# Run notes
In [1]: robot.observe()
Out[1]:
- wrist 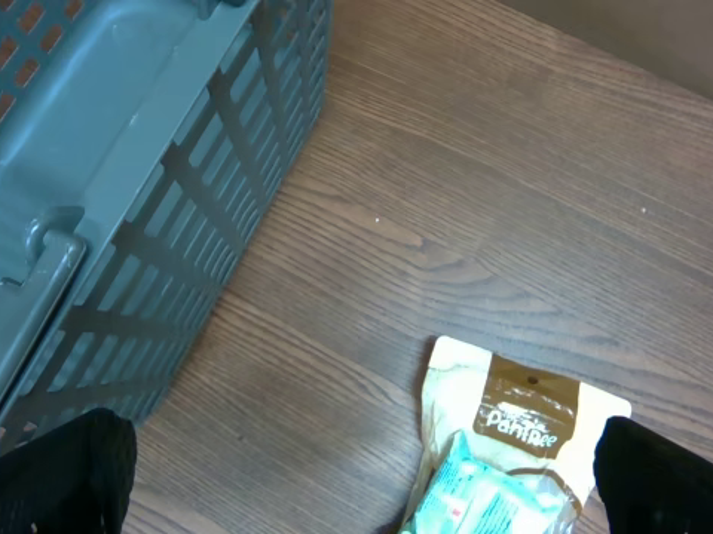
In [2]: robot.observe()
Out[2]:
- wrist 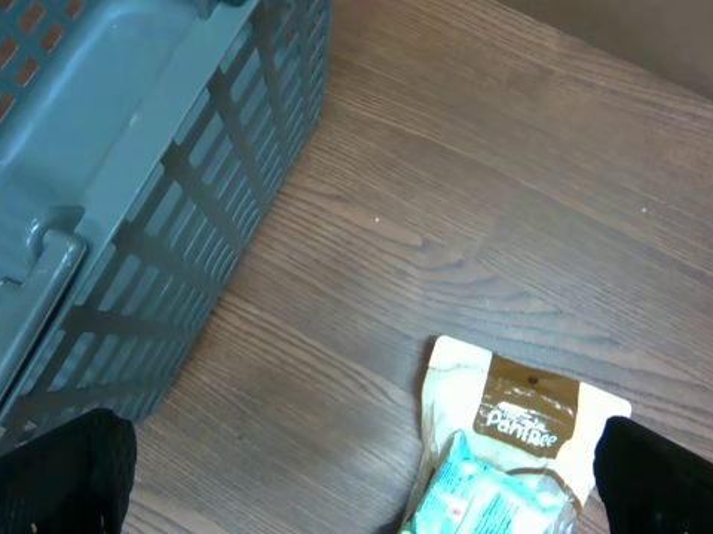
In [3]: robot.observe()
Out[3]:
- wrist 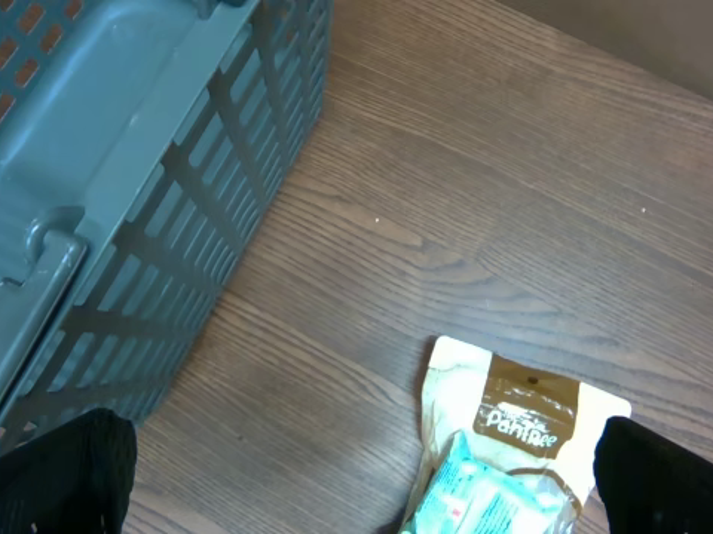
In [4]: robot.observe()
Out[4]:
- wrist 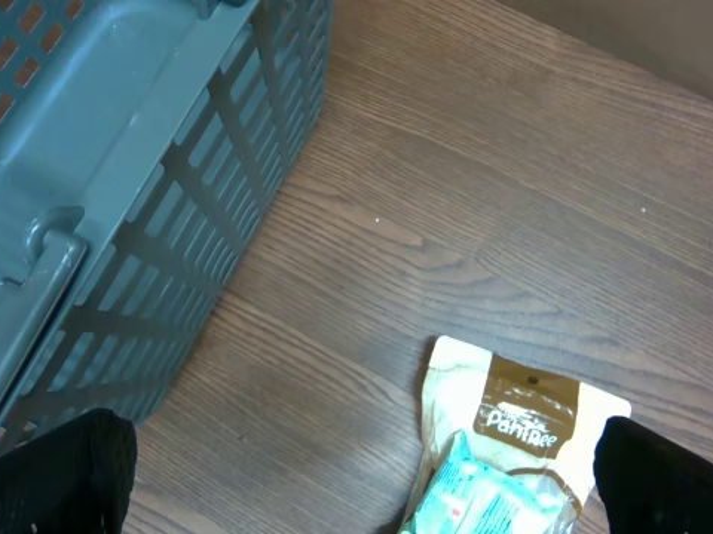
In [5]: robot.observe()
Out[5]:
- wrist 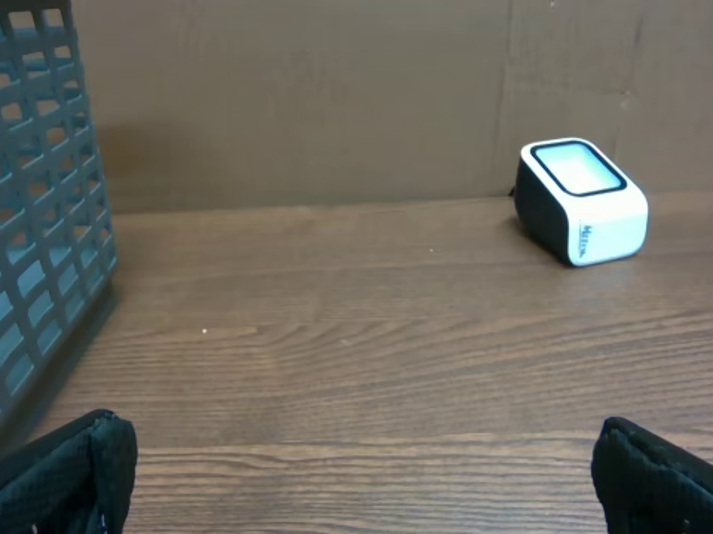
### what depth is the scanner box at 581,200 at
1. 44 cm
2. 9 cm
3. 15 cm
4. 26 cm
1

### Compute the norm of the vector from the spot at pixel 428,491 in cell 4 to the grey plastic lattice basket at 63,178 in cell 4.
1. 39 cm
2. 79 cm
1

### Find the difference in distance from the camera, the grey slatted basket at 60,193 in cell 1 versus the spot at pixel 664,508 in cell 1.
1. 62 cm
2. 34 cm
2

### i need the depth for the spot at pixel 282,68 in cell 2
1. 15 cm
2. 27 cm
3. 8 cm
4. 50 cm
2

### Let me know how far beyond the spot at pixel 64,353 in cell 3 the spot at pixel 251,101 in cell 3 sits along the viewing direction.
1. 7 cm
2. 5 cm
2

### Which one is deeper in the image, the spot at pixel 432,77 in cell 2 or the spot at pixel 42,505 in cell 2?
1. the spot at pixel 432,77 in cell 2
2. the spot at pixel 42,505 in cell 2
1

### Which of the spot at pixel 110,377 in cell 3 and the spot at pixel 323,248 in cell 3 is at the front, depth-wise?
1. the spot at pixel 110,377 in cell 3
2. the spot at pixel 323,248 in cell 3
1

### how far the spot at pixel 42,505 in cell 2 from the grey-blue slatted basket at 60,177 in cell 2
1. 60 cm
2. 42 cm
2

